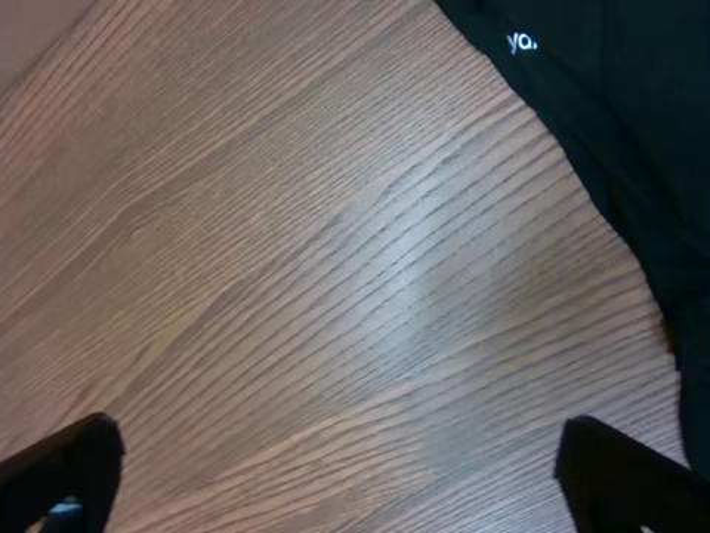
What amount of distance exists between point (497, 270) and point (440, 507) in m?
0.169

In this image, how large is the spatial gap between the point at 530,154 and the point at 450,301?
106mm

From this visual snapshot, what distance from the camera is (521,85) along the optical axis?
0.977ft

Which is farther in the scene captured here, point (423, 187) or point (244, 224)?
point (244, 224)

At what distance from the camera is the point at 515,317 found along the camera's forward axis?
1.029ft

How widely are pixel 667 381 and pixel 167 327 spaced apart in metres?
0.350

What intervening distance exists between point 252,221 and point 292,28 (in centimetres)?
14.0

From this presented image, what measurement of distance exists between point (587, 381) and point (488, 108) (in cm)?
18.3

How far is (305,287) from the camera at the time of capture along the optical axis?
1.143ft

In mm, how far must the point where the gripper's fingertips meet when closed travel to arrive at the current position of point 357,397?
257

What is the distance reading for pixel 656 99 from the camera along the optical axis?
268 mm

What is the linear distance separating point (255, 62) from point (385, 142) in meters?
0.115

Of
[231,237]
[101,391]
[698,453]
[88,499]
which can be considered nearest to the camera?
[88,499]

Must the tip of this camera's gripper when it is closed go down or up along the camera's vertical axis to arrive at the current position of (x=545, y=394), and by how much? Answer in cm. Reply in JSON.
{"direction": "down", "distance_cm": 4.8}

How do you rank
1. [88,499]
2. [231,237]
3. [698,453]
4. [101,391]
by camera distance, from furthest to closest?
1. [101,391]
2. [231,237]
3. [698,453]
4. [88,499]

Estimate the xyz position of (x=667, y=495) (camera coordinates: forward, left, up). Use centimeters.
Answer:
(6.7, -4.3, -3.1)

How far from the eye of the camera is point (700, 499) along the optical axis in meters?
0.062

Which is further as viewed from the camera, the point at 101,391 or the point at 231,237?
the point at 101,391

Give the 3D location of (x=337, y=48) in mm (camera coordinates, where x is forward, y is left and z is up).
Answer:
(330, 12, 151)

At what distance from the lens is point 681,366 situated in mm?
283

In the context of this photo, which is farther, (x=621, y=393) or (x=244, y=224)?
(x=244, y=224)

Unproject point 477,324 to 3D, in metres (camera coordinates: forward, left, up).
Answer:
(0.320, -0.080, -0.039)

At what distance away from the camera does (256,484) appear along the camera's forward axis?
0.370 metres

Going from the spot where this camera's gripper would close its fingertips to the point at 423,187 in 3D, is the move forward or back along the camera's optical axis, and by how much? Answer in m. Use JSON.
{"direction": "forward", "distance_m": 0.227}

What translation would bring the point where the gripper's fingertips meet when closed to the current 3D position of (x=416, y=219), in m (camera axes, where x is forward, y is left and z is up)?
(0.230, -0.044, 0.066)

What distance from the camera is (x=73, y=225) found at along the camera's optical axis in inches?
15.59

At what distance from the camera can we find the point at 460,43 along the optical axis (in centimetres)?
31.0
